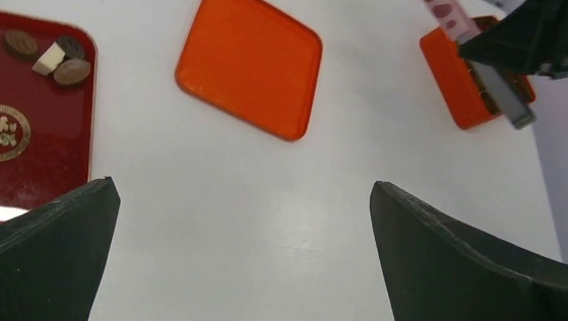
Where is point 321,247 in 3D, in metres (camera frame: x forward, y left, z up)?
(0.554, -0.045, -0.107)

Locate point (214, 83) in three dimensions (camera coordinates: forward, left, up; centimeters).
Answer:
(53.2, 8.5, 9.4)

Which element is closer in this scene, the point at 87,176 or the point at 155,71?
the point at 87,176

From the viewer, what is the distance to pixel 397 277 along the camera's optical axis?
123 mm

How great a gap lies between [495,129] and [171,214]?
64.6cm

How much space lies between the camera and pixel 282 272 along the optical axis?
0.516m

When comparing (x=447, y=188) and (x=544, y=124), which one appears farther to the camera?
(x=544, y=124)

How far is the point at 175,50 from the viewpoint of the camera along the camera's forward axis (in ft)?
1.700

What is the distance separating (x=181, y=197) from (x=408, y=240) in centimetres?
38.6

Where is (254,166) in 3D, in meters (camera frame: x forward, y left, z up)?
(0.534, 0.037, -0.006)

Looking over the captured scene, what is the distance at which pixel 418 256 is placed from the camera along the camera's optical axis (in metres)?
0.108

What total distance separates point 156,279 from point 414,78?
0.534 m

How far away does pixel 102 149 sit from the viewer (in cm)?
44.1

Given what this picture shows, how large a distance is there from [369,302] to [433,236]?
0.504 m

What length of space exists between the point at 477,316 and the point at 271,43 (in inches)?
21.89

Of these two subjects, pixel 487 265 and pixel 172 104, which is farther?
pixel 172 104

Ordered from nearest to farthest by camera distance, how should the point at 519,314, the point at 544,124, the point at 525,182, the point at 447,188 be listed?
1. the point at 519,314
2. the point at 447,188
3. the point at 525,182
4. the point at 544,124

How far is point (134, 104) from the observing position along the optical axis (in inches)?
18.59

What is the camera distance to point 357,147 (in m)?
0.635

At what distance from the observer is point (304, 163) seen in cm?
57.5

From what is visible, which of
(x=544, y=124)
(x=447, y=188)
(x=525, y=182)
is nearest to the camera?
(x=447, y=188)

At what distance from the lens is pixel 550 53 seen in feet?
1.319

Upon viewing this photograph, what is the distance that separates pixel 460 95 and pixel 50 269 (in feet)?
2.483
